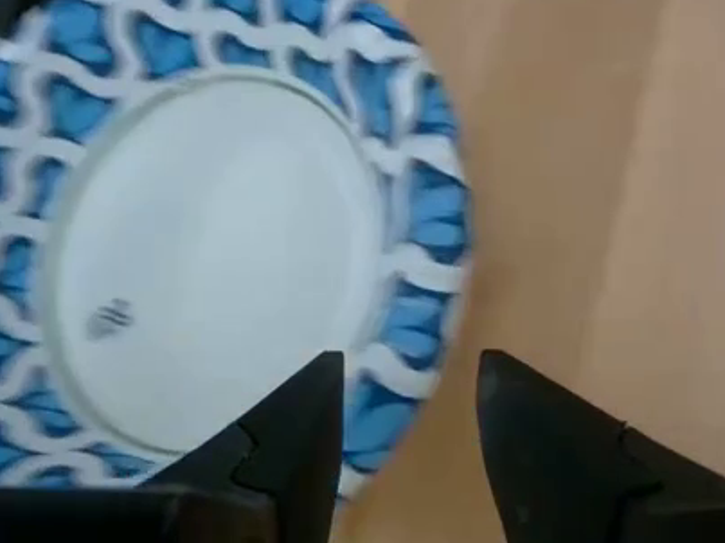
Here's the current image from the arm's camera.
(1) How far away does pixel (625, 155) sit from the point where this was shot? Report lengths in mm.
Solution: Approximately 168 mm
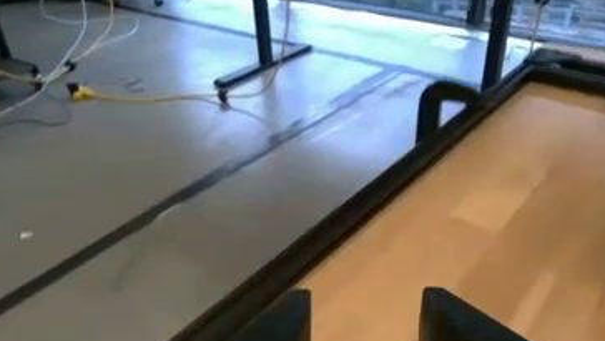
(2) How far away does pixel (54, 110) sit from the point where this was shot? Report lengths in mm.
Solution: Approximately 2822 mm
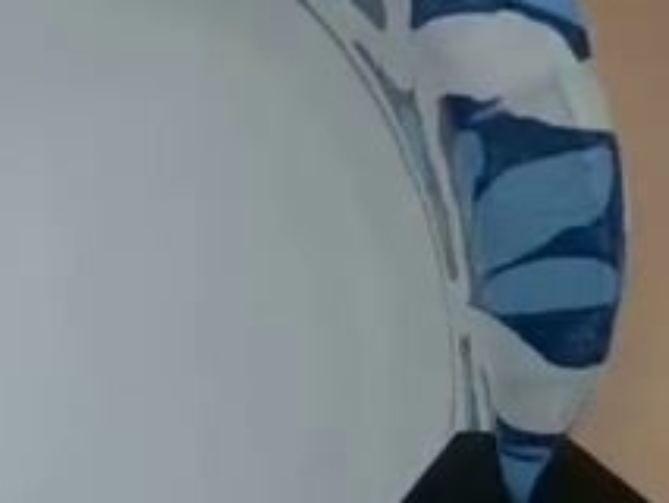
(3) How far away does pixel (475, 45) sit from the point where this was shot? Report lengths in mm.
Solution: Approximately 97 mm
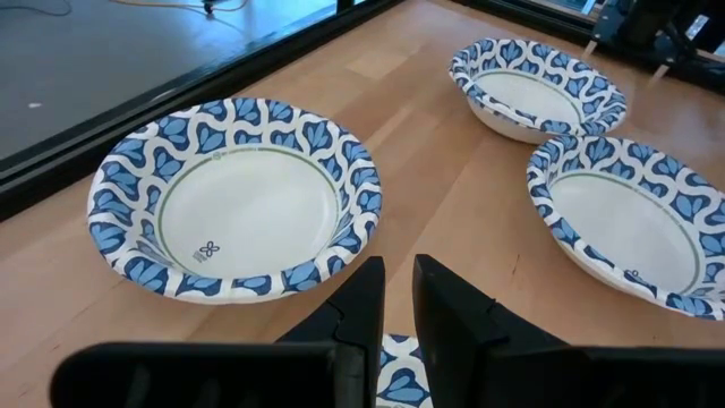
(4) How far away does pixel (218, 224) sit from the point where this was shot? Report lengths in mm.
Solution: Approximately 265 mm
